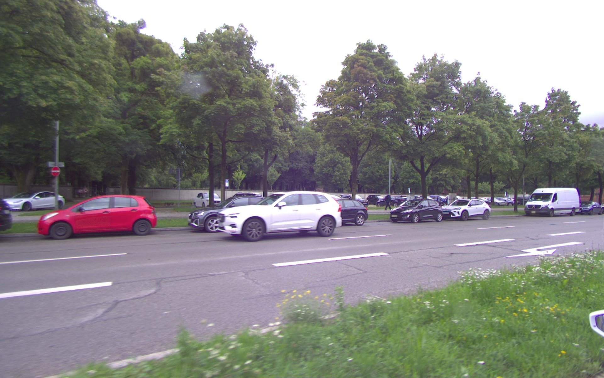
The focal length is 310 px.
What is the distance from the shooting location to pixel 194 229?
13.0 meters

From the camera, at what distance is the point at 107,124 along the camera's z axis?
2041 cm

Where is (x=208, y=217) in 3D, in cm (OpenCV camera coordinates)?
(-398, 102, 1281)

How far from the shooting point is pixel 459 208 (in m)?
21.4

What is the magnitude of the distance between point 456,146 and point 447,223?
20.8 feet

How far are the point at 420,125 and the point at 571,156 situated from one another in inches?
818

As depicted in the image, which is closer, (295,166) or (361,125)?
(361,125)

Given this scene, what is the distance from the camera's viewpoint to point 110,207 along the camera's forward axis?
37.1 ft

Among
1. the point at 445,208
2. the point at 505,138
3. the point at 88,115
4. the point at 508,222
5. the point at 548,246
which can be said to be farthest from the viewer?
the point at 505,138

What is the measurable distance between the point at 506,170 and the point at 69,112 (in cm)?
3554

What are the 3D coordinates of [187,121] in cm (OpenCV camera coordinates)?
(-532, -306, 1418)

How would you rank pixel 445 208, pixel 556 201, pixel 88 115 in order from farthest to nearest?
pixel 556 201 > pixel 445 208 > pixel 88 115

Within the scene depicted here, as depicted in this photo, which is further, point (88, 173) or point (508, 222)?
point (88, 173)

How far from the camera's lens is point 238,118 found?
13872 millimetres

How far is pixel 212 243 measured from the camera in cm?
893

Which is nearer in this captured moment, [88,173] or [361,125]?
[361,125]

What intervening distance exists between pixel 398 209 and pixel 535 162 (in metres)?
27.7

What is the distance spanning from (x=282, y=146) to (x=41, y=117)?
10396 millimetres

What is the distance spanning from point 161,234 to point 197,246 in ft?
10.6

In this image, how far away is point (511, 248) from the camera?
27.4 ft

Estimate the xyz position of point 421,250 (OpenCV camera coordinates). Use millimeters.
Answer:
(3035, 1473, 8032)

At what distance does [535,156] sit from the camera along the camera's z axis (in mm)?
29542

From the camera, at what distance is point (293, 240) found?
9.86 m
